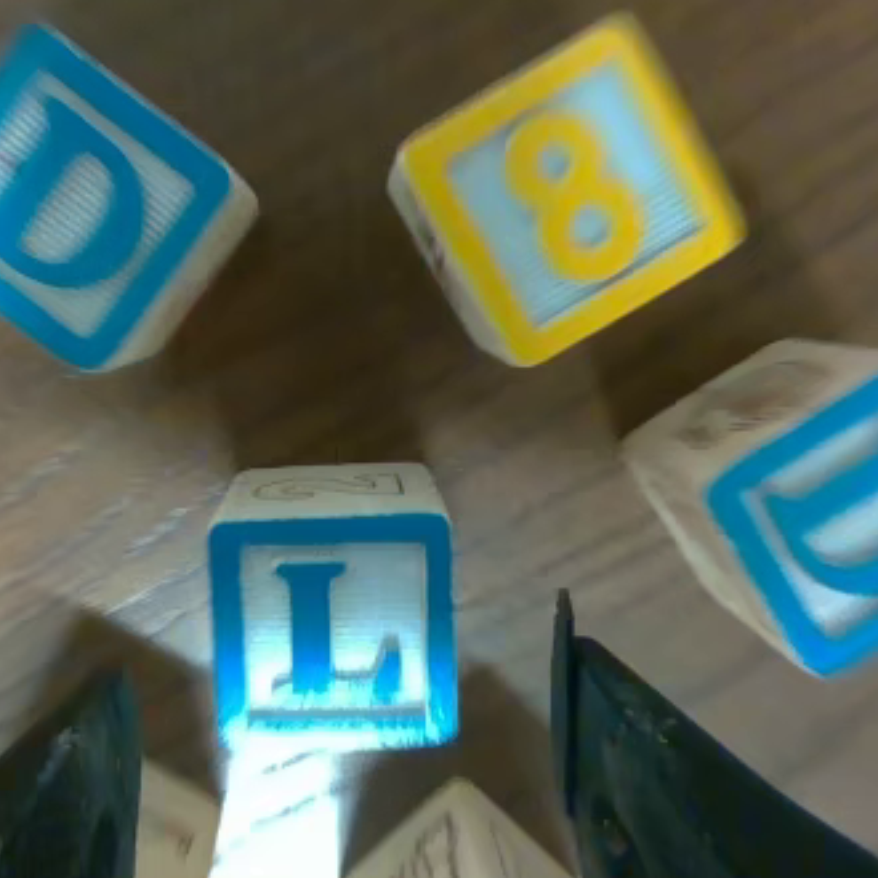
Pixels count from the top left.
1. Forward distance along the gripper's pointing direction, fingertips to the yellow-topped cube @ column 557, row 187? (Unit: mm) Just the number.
29
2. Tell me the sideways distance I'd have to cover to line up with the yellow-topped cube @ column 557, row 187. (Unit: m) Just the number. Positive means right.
0.026
